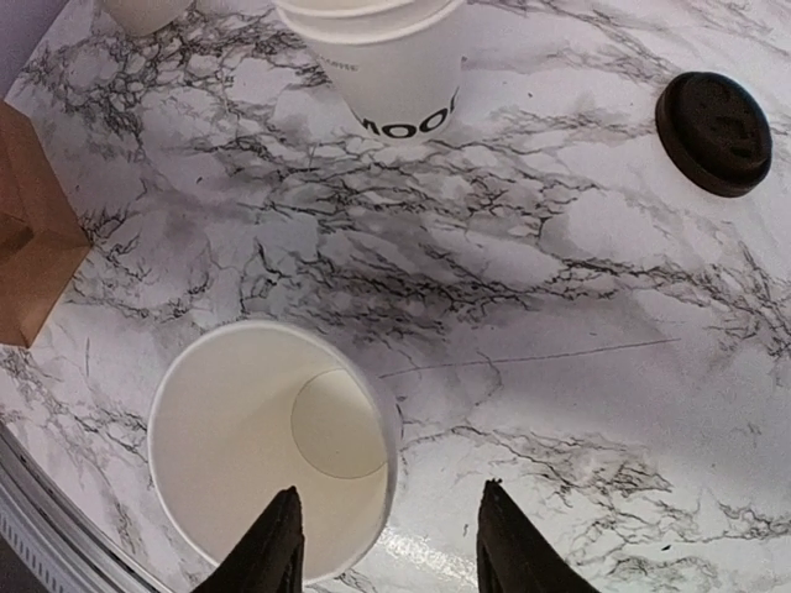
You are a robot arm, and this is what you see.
(1) If the black lid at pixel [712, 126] were slid straight up to the top edge of the photo, would it still be in the left half?
Solution: no
(2) To carry the black lid over to the top cup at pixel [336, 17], should the arm head toward the left side of the frame?
Solution: yes
